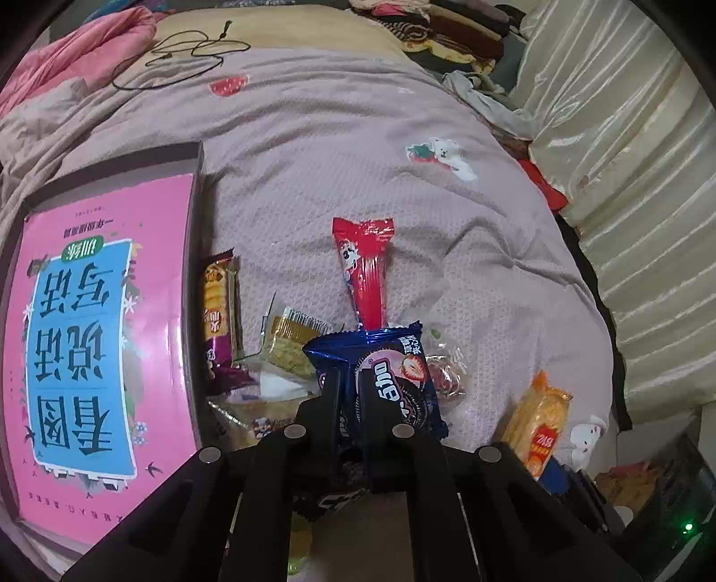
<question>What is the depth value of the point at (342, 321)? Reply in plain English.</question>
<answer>The distance between the lens and the point at (342, 321) is 0.171m.</answer>
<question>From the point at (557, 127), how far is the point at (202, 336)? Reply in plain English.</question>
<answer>Between the point at (557, 127) and the point at (202, 336), the distance is 1.595m.</answer>
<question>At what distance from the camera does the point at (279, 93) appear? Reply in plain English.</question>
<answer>Looking through the camera, the point at (279, 93) is about 0.259m away.</answer>
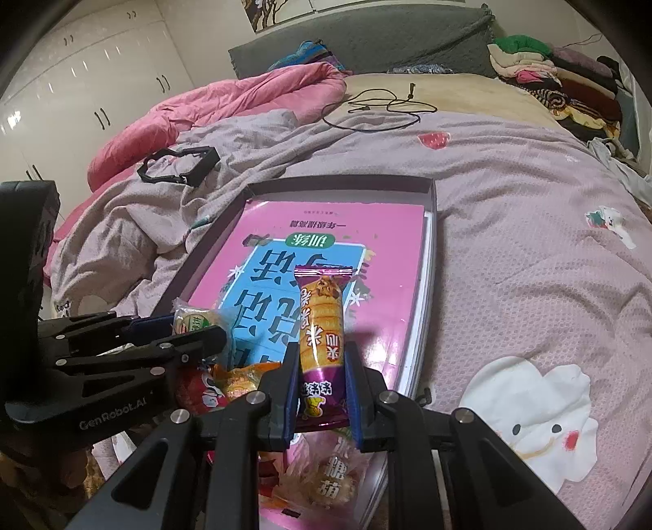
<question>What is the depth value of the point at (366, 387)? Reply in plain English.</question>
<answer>The distance between the lens and the point at (366, 387) is 0.084m.</answer>
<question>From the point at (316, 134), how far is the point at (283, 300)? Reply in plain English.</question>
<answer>Between the point at (316, 134) and the point at (283, 300), the distance is 0.353m.</answer>
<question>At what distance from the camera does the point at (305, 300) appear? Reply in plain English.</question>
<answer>Looking through the camera, the point at (305, 300) is about 0.124m away.</answer>
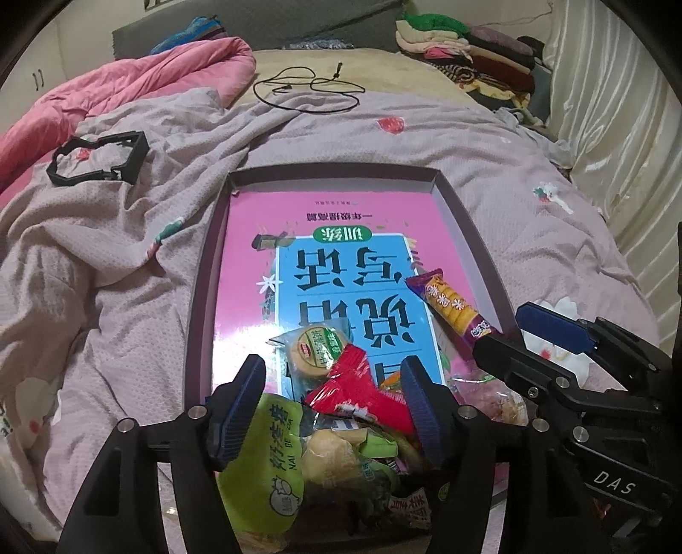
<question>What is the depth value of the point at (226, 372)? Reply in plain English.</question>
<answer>The distance between the lens and the point at (226, 372) is 0.162m.</answer>
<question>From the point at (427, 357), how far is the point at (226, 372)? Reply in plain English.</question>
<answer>Between the point at (427, 357) and the point at (226, 372), the distance is 0.141m.</answer>
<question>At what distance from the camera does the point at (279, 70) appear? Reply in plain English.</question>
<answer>Looking through the camera, the point at (279, 70) is about 0.660m away.</answer>
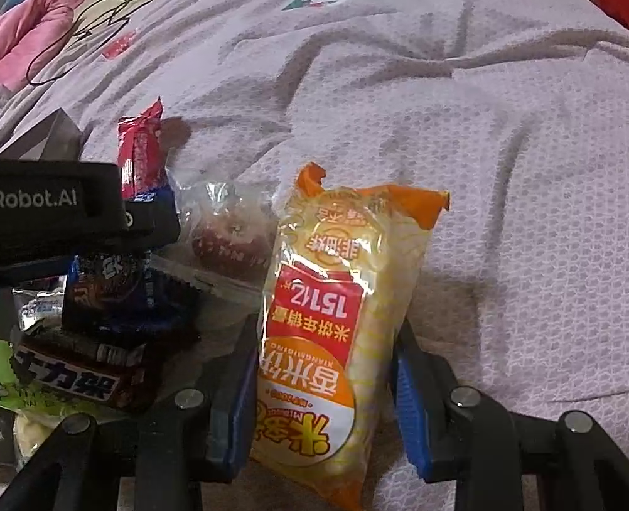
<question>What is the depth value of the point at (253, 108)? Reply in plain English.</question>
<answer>The distance between the lens and the point at (253, 108) is 0.219m.</answer>
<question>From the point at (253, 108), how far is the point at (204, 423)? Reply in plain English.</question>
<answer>Between the point at (253, 108) and the point at (204, 423), the distance is 0.191m.</answer>
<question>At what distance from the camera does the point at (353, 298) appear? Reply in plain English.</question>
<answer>Looking through the camera, the point at (353, 298) is about 0.098m away.</answer>
